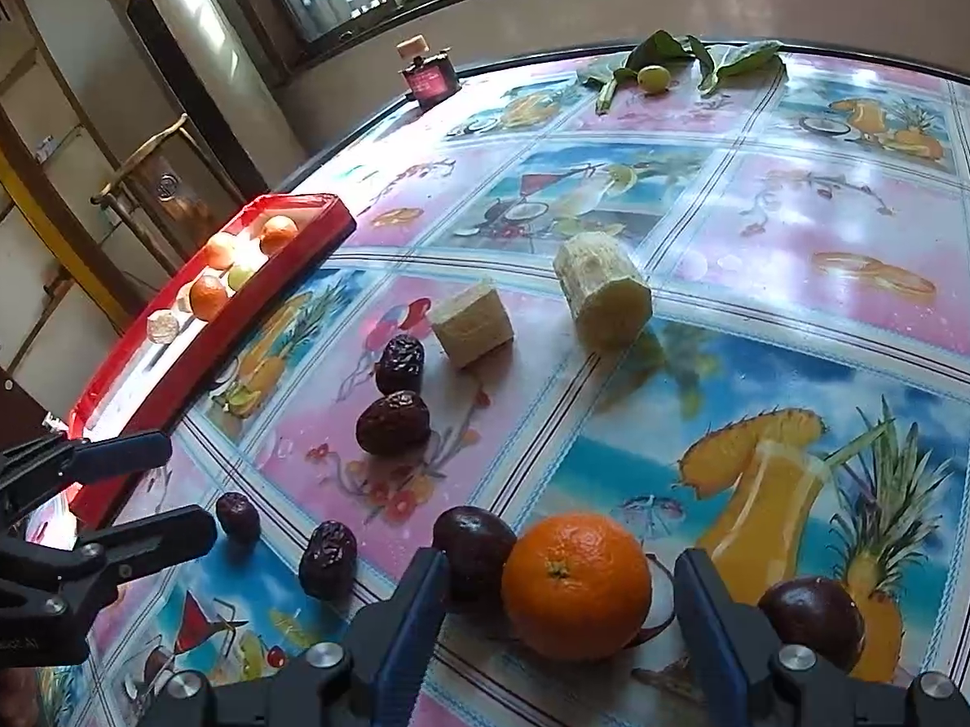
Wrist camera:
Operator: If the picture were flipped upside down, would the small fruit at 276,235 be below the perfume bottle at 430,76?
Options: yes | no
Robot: no
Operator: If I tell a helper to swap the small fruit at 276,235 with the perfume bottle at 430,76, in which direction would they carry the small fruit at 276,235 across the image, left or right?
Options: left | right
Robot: right
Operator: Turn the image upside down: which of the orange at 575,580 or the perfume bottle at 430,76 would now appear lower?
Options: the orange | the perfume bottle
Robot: the perfume bottle
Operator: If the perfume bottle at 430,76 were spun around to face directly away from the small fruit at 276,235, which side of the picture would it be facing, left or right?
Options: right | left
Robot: right
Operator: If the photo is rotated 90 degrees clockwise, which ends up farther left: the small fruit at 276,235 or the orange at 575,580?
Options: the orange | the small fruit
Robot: the orange
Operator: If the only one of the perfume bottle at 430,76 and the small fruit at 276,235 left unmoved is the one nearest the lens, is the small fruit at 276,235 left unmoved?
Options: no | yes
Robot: yes
